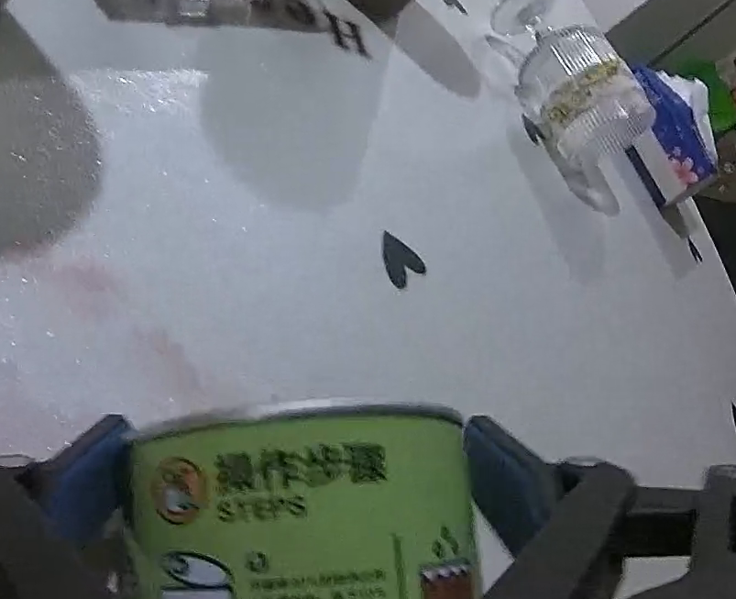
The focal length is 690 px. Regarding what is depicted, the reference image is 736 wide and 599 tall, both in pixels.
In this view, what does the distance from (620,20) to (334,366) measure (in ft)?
6.042

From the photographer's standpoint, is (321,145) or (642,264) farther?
(642,264)

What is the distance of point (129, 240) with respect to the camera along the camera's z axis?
19.1 centimetres

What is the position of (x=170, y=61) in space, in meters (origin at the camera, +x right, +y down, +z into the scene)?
(-0.072, -0.089, 0.237)

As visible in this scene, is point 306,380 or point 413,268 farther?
point 413,268

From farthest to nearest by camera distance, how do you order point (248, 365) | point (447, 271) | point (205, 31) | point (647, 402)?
point (647, 402) → point (447, 271) → point (205, 31) → point (248, 365)

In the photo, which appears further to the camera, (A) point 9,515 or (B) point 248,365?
(B) point 248,365

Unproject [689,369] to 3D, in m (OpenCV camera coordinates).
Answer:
(0.229, 0.050, 0.447)

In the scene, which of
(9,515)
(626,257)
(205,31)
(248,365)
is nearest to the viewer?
(9,515)

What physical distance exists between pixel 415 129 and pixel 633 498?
10.44 inches

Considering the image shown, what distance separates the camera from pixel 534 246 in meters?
0.361

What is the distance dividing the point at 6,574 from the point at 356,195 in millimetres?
224

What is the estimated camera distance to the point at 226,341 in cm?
19.9

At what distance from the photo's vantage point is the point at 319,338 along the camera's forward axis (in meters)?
0.225

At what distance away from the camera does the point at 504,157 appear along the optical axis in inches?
15.24

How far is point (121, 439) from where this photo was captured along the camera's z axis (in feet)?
0.400

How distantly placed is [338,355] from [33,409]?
0.105 meters

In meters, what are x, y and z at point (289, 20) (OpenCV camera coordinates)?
(-0.035, -0.131, 0.303)

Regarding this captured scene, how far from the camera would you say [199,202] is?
21.6 cm

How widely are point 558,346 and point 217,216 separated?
0.621ft

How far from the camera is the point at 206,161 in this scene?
22.6 cm

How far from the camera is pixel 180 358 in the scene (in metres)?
0.186

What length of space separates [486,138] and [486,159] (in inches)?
0.72
